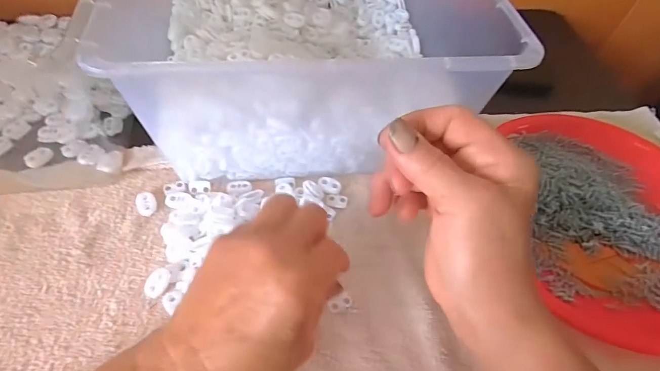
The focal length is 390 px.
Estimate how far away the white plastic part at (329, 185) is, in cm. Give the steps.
Endpoints: (318, 184), (341, 184)
Real size ≈ 2.1 cm
Size in the image = 341 − 318 = 23 px
Depth = focal length × real size / size in the image = 390 × 2.1 / 23 = 35.6 cm
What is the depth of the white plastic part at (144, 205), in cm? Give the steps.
Endpoints: (145, 191), (145, 216)
Real size ≈ 2.2 cm
Size in the image = 216 − 191 = 25 px
Depth = focal length × real size / size in the image = 390 × 2.2 / 25 = 34.3 cm
